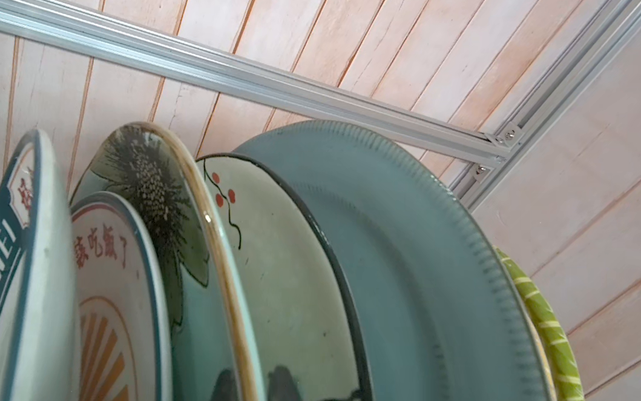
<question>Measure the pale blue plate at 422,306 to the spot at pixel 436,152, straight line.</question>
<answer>about 50.2 cm</answer>
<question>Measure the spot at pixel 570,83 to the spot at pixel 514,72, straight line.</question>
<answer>about 7.2 cm</answer>
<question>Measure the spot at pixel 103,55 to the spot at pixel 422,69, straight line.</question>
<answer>about 37.8 cm</answer>
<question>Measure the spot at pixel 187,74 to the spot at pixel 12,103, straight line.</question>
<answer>about 19.0 cm</answer>
